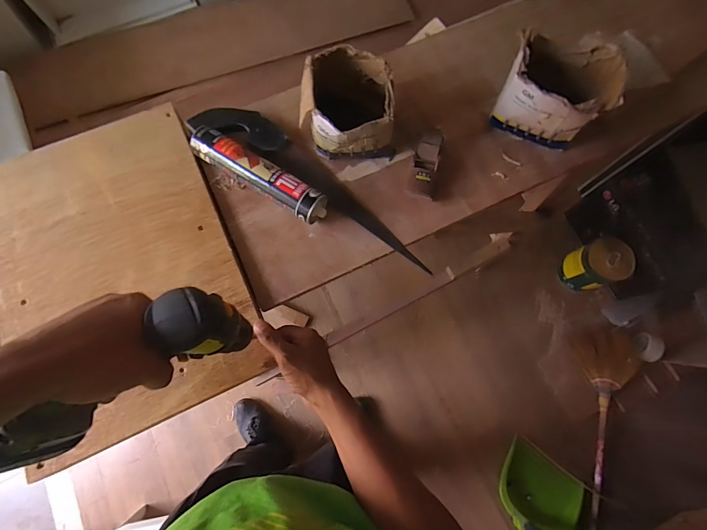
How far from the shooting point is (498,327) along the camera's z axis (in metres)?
1.296

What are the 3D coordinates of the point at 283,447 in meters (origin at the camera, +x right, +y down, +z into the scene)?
(-0.225, 0.589, 1.120)

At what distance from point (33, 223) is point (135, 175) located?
0.497 ft

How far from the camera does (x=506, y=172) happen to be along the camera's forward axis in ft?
1.787

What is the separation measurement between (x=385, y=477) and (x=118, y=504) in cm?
128.6

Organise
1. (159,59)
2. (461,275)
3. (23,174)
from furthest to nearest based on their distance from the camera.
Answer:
(159,59) → (461,275) → (23,174)

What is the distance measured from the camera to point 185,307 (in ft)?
0.914

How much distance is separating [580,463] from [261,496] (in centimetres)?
125.6

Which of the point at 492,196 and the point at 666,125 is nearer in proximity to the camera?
the point at 492,196

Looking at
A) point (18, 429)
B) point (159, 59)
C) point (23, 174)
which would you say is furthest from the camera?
point (159, 59)

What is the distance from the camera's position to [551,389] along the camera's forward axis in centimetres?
124.2

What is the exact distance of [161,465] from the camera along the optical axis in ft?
3.949

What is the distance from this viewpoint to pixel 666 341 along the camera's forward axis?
3.804 ft

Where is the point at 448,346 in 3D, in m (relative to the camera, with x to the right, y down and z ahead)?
(0.354, 0.304, 1.303)

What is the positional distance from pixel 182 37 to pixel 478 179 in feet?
5.646

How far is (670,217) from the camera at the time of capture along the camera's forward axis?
3.811 feet

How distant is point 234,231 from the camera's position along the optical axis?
0.518m

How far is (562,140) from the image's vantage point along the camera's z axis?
528 millimetres

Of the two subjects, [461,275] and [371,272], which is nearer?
[461,275]

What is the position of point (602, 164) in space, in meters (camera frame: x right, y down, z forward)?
(0.882, -0.356, 1.230)

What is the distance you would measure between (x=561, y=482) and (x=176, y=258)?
135.6 cm

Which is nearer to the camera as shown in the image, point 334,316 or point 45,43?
point 334,316

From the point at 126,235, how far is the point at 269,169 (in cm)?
22.4
